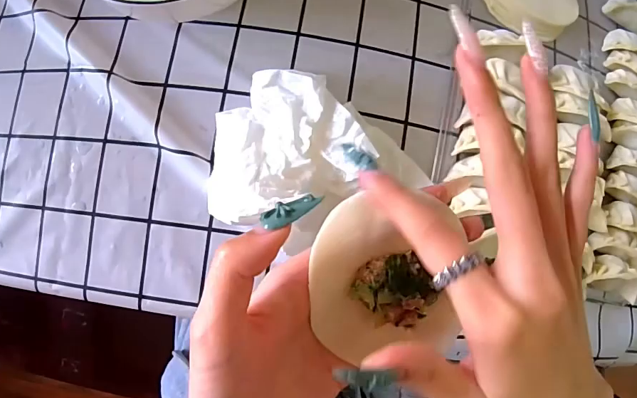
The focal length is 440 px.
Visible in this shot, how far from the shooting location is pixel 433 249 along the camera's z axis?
0.148 metres

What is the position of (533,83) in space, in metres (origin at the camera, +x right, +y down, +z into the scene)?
(0.074, -0.042, 0.136)

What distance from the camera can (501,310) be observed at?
13.0cm

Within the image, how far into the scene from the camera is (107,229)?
25.4 cm

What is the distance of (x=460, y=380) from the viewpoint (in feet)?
0.453

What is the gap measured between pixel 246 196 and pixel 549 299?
15.6cm

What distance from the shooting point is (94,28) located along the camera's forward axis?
10.17 inches

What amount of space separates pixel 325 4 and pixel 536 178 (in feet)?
0.653

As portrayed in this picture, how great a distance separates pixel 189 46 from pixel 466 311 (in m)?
0.230

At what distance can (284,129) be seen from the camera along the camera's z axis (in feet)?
0.799

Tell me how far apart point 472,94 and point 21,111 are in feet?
0.917

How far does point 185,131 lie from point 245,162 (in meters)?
0.054

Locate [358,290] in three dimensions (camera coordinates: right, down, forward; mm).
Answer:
(17, 38, 177)

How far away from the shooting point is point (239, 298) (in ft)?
0.476

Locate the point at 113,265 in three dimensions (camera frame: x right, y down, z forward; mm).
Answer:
(-130, 39, 252)

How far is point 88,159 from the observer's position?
0.254 m

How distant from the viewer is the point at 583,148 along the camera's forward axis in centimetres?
14.0
